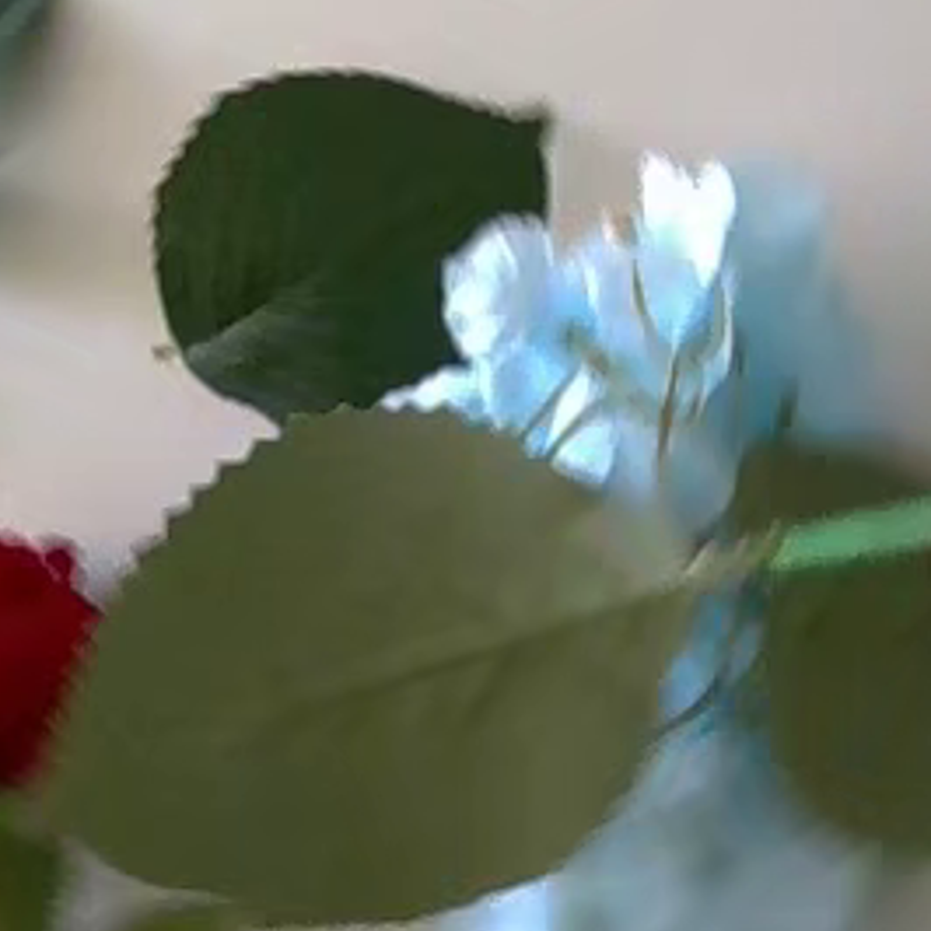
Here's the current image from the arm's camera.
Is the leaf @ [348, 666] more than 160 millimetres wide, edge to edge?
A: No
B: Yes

A

